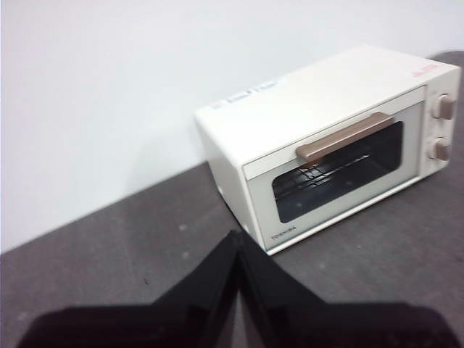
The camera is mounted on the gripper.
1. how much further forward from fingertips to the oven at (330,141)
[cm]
29.7 cm forward.
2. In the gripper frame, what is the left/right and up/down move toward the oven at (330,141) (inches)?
It's 4.6 in to the right and 1.4 in down.
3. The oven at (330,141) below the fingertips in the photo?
No.
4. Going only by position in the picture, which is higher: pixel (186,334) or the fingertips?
The fingertips are higher in the picture.
